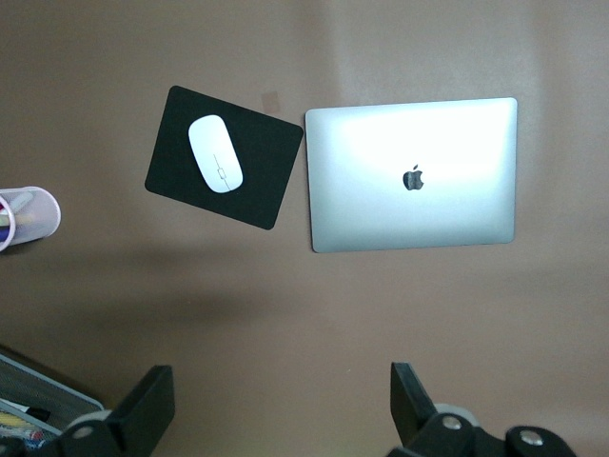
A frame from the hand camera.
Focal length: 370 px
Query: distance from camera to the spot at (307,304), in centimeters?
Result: 58.1 cm
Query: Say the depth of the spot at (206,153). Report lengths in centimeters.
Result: 52.6 cm
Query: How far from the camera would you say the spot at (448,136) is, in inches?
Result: 20.9 in
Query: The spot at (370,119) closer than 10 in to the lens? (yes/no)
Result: no
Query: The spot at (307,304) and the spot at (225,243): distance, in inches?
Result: 6.3 in
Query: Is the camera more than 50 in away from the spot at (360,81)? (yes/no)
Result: no
